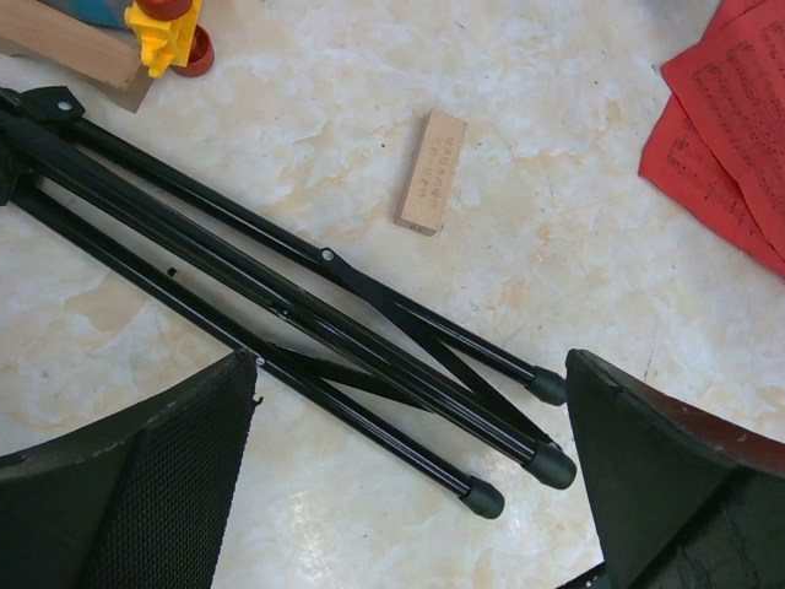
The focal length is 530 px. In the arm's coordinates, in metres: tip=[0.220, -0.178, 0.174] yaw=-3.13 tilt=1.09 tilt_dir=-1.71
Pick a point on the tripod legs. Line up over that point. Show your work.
Tripod legs: at (324, 255)
Where the gripper would land: (336, 382)
Offset right in the picture ≈ -0.010 m
Offset up in the picture ≈ 0.066 m
Picture right, in the arm's axes = (cos(yaw), sin(yaw)) = (cos(-3.13), sin(-3.13)) = (-1.000, -0.012)
Picture up, in the arm's axes = (-sin(yaw), cos(yaw)) = (0.012, -1.000)
Move = offset right · picture right + offset up · picture up = -0.010 · (-1.000, -0.012) + 0.066 · (0.012, -1.000) = (0.011, -0.066) m
New position = tip + move = (0.220, -0.178) + (0.011, -0.066) = (0.231, -0.244) m
Distance to move = √(0.011² + (-0.066)²) = 0.067 m
Lined up to begin with (within 0.02 m)? 0.067 ≥ 0.02, so no
